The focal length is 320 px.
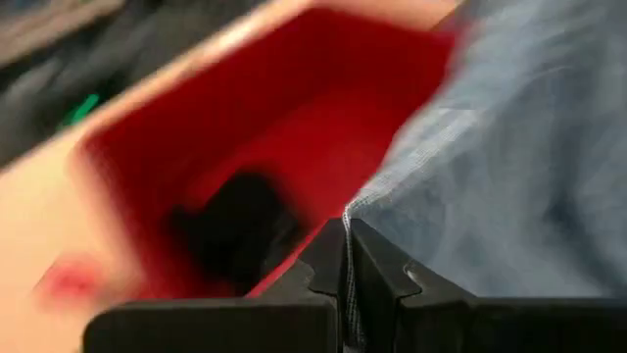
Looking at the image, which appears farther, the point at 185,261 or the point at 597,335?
the point at 185,261

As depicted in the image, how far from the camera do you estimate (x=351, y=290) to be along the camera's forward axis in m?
0.092

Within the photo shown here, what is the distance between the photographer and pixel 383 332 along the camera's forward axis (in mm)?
67

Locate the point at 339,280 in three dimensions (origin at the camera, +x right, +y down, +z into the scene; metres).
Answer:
(0.005, 0.021, 0.067)

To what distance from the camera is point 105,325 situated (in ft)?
0.116

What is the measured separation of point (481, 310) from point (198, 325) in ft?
0.103

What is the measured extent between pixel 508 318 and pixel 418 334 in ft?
0.059

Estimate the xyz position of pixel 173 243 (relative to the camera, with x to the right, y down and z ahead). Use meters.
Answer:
(-0.251, 0.112, 0.555)

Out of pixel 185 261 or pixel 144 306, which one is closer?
pixel 144 306

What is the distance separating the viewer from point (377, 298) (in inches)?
2.78

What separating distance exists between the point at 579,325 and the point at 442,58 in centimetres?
54.4

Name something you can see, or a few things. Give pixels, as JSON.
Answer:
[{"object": "striped garment", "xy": [355, 215]}]

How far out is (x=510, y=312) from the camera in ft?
0.114

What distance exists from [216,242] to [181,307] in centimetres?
54.2

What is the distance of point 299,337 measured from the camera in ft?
0.118

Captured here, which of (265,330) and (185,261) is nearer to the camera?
(265,330)

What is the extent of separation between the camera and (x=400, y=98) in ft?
2.062

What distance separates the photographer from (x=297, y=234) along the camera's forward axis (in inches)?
20.63
